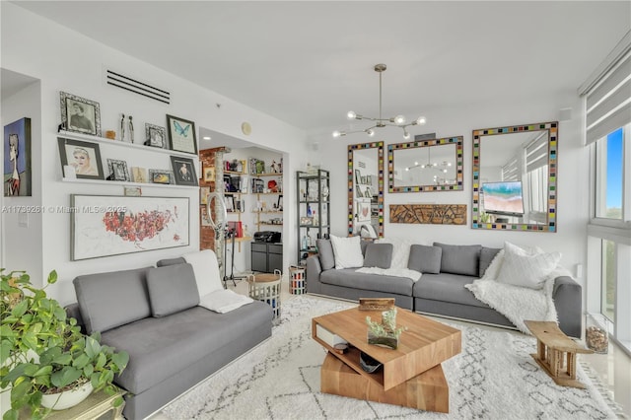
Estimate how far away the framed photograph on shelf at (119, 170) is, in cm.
274.4
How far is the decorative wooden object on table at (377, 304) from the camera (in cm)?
273.8
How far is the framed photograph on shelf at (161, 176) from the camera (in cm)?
309.6
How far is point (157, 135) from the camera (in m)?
3.070
